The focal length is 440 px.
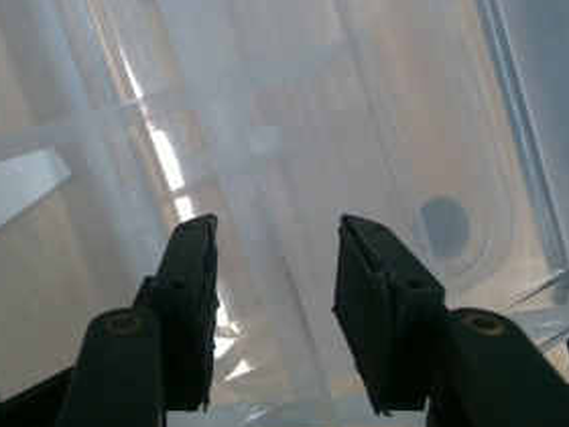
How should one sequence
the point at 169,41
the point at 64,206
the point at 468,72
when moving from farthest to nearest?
the point at 468,72 > the point at 169,41 > the point at 64,206

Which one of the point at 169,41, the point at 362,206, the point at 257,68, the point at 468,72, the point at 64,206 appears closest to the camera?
the point at 64,206

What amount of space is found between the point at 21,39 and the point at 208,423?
0.242 metres

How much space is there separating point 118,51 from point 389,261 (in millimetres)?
221

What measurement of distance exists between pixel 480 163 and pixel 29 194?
306 millimetres

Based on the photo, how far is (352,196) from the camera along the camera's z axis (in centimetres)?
30.0

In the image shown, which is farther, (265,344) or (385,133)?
(385,133)

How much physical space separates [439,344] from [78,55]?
0.790 feet

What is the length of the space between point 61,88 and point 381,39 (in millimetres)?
212

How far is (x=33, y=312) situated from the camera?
0.727 ft

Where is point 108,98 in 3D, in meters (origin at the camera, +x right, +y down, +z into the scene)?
(-0.099, -0.065, 0.242)

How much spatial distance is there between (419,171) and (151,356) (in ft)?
0.947

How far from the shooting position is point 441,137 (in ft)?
1.085

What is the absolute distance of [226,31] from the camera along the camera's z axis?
27.1cm

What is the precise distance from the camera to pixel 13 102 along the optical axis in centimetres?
22.3

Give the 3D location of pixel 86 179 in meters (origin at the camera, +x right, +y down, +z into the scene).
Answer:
(-0.110, -0.019, 0.235)

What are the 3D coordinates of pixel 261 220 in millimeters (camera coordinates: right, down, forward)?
(-15, 4, 273)

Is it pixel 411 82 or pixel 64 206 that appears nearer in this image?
pixel 64 206

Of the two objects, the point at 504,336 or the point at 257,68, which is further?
the point at 257,68

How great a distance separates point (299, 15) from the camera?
292 millimetres

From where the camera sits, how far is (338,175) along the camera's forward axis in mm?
297

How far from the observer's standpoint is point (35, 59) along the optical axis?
228 millimetres

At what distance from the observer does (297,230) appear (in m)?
0.283
